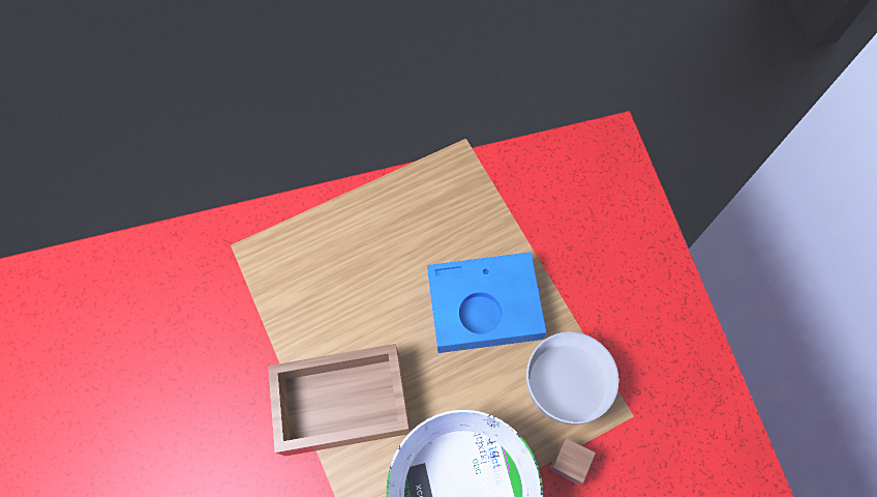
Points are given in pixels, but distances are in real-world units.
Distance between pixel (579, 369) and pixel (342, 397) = 22.6 cm
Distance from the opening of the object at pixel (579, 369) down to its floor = 3.0 cm
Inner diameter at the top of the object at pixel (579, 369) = 8.0 cm
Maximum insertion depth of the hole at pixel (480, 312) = 1.4 cm
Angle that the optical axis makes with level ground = 68°
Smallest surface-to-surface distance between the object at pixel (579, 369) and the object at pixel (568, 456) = 1.2 cm
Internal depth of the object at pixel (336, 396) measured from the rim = 3.1 cm
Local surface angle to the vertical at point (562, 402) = 90°
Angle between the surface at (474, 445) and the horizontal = 0°
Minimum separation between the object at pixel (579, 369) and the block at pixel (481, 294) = 0.6 cm
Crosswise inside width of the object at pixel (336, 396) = 6.1 cm
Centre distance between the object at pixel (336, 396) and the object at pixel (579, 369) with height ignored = 21.3 cm
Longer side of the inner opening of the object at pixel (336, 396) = 10.2 cm
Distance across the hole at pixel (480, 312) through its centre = 4.1 cm
